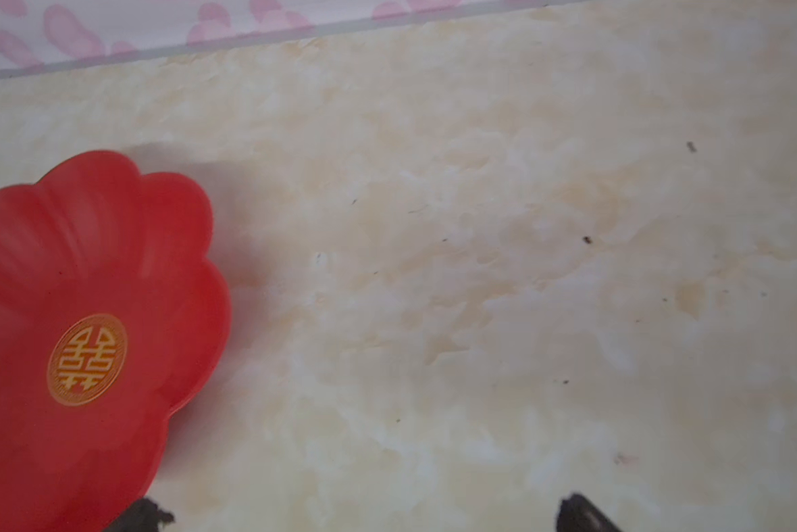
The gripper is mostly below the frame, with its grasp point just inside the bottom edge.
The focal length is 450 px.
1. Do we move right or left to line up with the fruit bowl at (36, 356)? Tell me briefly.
The fruit bowl? left.
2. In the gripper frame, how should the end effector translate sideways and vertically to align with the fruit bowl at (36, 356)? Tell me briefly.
Move the gripper 223 millimetres left and 114 millimetres down.
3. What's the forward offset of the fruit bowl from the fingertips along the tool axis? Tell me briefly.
Close to 201 millimetres.
